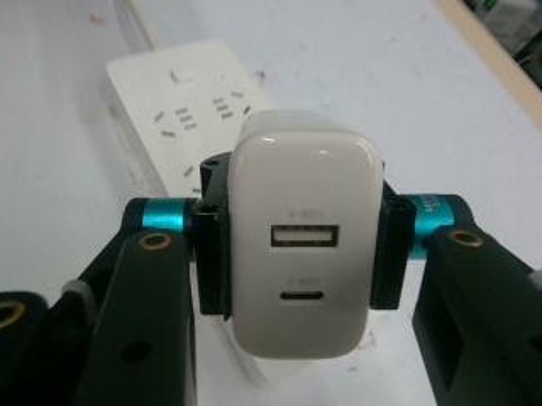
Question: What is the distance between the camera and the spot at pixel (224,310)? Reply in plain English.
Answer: The camera is 9.4 cm from the spot at pixel (224,310).

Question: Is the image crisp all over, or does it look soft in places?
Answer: It looks somewhat soft and grainy, especially in the background.

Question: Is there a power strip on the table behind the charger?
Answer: Yes, there is.

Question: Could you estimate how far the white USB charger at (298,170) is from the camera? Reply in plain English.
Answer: Somewhere near 8.1 cm.

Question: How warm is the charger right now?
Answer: I can't tell its temperature from a photo.

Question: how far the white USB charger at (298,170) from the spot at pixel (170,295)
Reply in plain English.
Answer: Roughly 3.8 cm.

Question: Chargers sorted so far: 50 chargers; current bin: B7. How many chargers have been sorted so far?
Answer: 50 chargers

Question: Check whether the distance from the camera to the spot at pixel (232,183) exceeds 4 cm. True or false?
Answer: true

